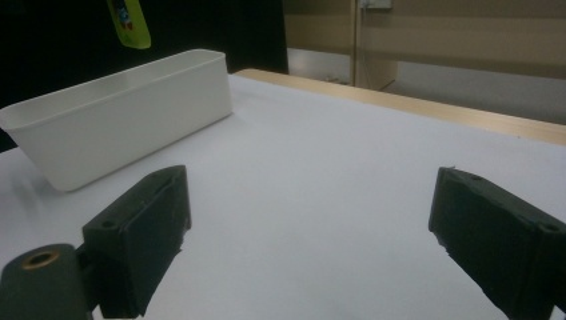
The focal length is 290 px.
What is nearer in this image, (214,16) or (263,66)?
(214,16)

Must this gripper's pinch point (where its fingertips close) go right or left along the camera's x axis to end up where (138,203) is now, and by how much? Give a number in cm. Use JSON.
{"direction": "left", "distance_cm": 4.3}

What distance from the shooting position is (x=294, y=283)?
21.9 cm

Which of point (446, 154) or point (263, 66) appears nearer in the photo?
point (446, 154)

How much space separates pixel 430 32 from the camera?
1.444 meters

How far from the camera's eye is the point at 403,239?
24.0cm

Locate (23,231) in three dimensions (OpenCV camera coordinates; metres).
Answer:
(-0.269, 0.074, 0.300)

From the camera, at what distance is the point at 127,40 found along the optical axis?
356mm

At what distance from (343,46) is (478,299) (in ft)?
5.922

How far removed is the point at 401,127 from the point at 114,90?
410 millimetres

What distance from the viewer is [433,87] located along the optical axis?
2.079m

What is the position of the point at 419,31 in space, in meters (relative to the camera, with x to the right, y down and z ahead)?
(0.700, -0.657, 1.471)

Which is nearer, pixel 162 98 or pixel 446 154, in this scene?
pixel 446 154

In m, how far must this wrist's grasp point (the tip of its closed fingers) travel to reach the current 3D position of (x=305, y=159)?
0.240

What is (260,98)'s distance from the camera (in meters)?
0.521

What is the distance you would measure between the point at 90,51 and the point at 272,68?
2.712 ft

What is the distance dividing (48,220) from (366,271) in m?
0.329

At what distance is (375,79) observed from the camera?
6.594 ft

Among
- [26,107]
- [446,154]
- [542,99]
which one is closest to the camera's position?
[446,154]

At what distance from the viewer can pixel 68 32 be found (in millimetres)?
734

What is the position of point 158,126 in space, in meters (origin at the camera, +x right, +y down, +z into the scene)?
(-0.167, -0.046, 0.389)

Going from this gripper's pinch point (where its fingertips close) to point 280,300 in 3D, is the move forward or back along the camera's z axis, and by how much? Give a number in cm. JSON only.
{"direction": "forward", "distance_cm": 9.7}

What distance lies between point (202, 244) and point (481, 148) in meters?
0.317

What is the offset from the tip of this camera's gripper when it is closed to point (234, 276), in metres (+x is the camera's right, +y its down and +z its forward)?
(-0.047, 0.086, 0.117)

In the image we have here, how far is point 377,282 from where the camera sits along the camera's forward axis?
0.698 feet

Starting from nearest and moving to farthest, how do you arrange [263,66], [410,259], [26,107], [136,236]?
1. [136,236]
2. [410,259]
3. [26,107]
4. [263,66]

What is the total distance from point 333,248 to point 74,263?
0.690 ft
